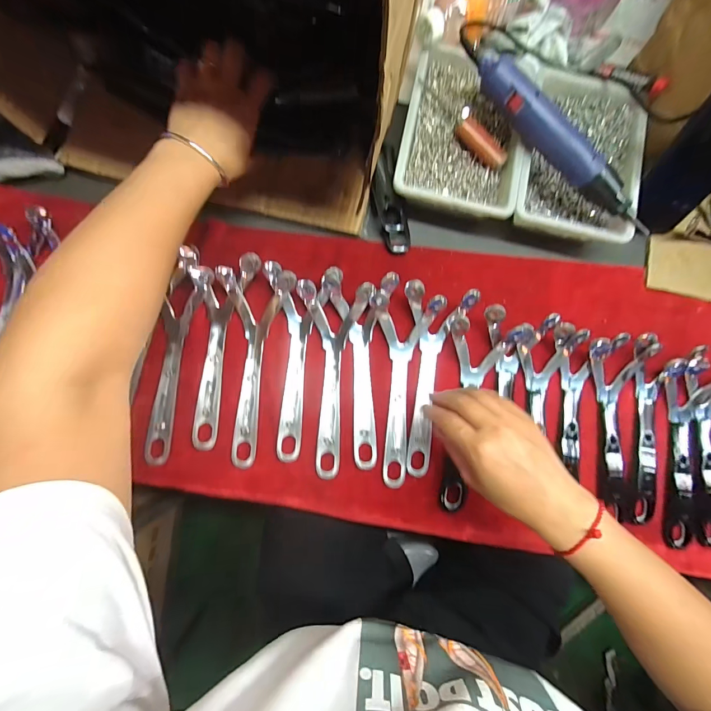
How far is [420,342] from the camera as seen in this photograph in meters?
0.426

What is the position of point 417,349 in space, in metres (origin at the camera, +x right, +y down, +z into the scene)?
(0.076, -0.008, 0.426)

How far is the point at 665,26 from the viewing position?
0.417 metres

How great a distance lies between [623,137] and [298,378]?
50.7 centimetres

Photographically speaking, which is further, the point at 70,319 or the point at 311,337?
the point at 311,337

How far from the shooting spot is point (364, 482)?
404 millimetres

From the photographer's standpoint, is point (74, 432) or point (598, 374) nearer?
point (74, 432)

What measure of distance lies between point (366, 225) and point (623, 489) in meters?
0.443

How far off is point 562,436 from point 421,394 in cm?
17.9

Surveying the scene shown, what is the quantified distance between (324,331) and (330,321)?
0.044ft

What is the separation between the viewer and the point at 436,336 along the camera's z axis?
0.425 m

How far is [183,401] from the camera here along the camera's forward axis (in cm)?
40.0

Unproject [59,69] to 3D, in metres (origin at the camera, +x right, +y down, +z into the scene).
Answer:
(-0.336, -0.325, 0.394)

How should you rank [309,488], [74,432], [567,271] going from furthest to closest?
[567,271]
[309,488]
[74,432]

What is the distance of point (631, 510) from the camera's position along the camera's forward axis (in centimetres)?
41.0

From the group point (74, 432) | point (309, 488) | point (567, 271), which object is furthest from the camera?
point (567, 271)

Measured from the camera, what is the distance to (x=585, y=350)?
42.2cm

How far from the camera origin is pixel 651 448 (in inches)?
16.51

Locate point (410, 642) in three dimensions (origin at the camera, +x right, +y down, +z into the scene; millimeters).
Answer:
(40, 212, 256)

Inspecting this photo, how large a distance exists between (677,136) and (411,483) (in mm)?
485

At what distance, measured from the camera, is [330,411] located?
1.343 ft

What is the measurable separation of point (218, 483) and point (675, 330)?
596 mm

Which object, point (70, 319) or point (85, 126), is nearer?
point (70, 319)
